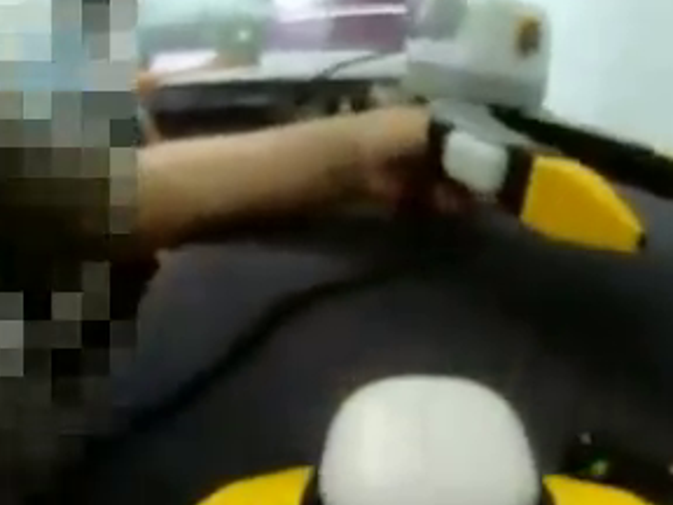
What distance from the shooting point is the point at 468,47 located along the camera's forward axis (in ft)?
0.777

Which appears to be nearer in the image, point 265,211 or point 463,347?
point 463,347

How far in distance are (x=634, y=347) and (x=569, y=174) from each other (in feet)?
0.271

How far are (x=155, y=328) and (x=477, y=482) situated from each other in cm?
16.3

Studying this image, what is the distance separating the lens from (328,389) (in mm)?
169

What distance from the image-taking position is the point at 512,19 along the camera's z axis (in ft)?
0.764

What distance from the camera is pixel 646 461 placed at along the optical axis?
11.7 centimetres

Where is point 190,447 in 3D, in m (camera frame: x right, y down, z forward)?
(-0.047, 0.059, 0.140)

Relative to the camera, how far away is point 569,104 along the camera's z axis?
4.127 feet

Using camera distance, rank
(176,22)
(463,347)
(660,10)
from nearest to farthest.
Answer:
(463,347), (660,10), (176,22)

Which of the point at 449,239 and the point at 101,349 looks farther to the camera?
the point at 449,239

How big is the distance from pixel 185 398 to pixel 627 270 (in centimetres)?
25.1

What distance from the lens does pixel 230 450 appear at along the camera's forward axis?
0.140 m

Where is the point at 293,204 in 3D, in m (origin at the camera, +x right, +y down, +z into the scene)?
(-0.029, -0.032, 0.330)

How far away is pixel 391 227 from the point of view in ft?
1.128

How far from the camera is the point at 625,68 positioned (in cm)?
91.8

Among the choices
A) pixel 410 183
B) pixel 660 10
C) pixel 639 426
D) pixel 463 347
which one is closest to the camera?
pixel 639 426

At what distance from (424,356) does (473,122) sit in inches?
4.44

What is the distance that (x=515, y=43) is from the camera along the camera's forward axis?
0.240 m

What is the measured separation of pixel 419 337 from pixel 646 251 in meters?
0.204

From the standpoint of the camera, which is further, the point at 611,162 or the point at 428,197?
the point at 428,197

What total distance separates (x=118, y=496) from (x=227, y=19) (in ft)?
8.716

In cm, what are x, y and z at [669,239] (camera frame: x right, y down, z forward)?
(25.3, -1.0, 31.7)
